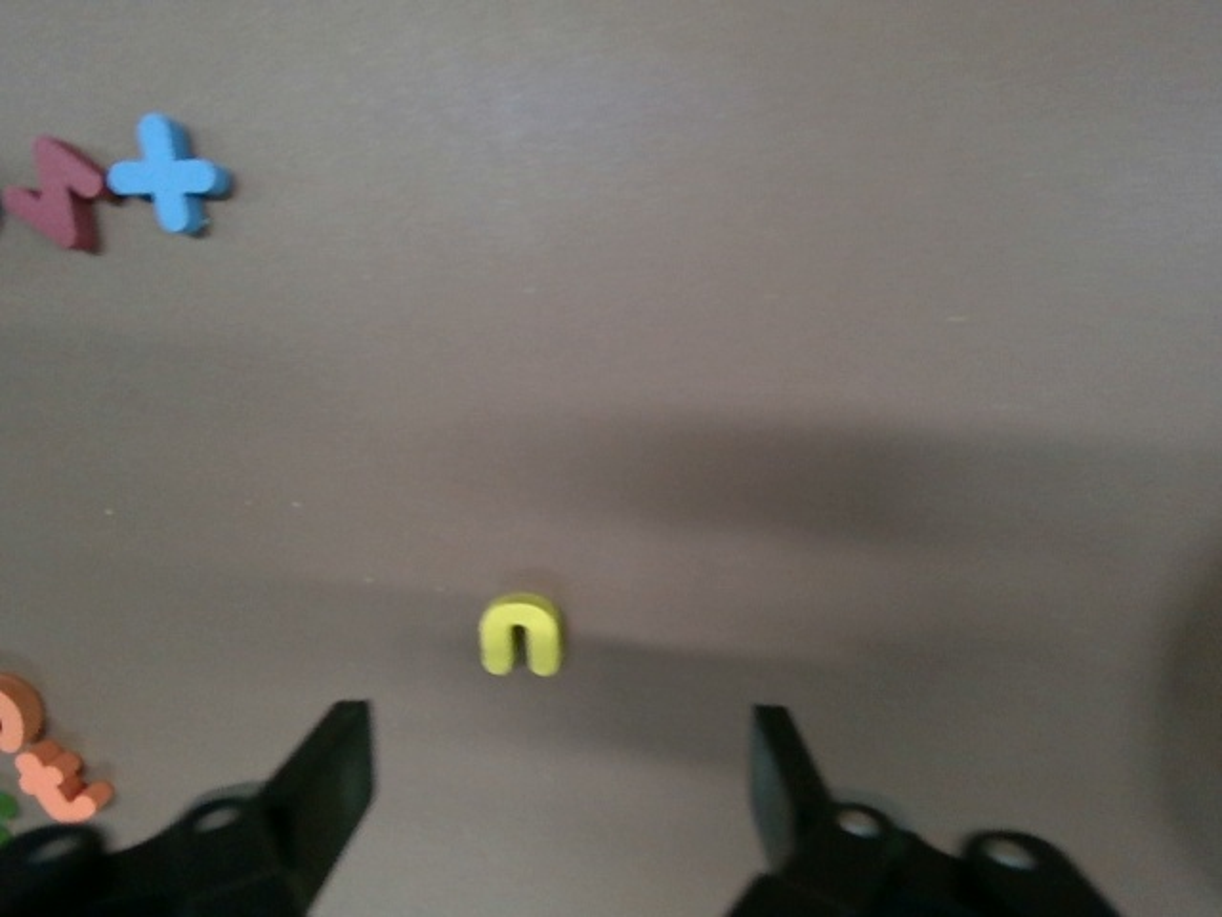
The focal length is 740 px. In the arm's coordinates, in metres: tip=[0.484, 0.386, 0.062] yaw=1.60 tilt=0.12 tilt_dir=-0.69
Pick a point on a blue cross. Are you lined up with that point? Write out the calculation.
Blue cross: at (170, 170)
Going straight down, the gripper lands at: (596, 610)
Offset right in the picture ≈ -0.114 m
Offset up in the picture ≈ 0.129 m
Picture right, in the arm's axes = (cos(yaw), sin(yaw)) = (cos(1.60), sin(1.60)) = (-0.029, 1.000)
Picture up, in the arm's axes = (-sin(yaw), cos(yaw)) = (-1.000, -0.029)
Move = offset right * picture right + offset up * picture up = -0.114 * (-0.029, 1.000) + 0.129 * (-1.000, -0.029) = (-0.126, -0.118) m
New position = tip + move = (0.484, 0.386) + (-0.126, -0.118) = (0.358, 0.268) m
Length of the move = sqrt((-0.126)^2 + (-0.118)^2) = 0.173 m
Lined up (within 0.02 m)? 0.173 >= 0.02, so no
